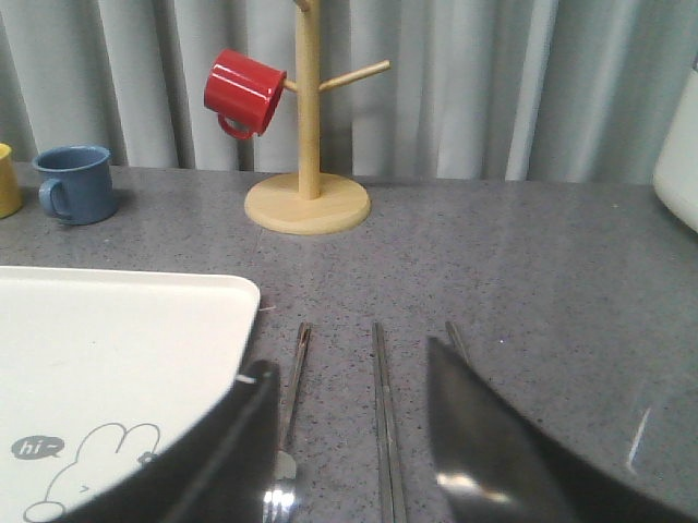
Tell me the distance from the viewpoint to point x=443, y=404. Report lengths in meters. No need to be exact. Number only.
0.10
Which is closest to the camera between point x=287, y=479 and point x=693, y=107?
point x=287, y=479
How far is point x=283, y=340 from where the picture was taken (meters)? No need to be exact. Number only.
0.43
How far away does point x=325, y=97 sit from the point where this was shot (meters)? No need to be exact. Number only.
0.70
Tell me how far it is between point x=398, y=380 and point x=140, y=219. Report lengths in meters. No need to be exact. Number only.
0.36
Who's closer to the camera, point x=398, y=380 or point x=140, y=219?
point x=398, y=380
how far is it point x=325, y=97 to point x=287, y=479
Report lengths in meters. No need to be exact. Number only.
0.50
